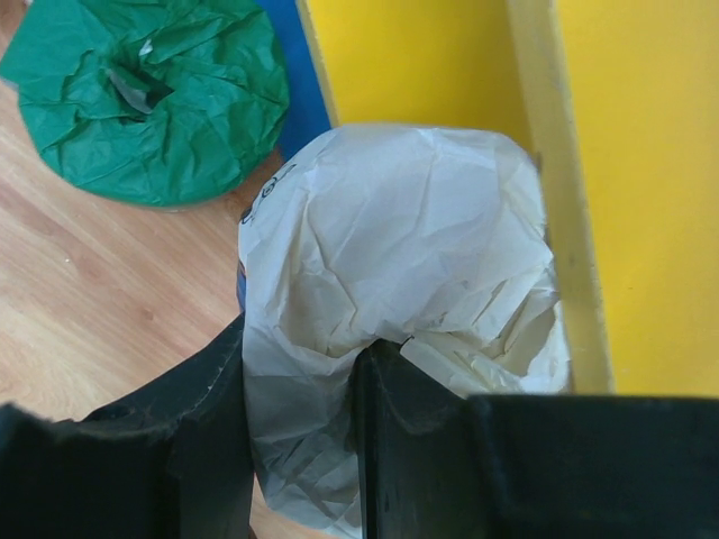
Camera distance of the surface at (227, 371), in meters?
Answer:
0.10 meters
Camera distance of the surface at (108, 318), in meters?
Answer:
0.32 meters
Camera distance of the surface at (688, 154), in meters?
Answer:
0.11 meters
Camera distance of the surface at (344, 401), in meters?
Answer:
0.12 meters
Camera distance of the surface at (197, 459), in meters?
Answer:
0.08 meters
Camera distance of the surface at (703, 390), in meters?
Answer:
0.13 meters
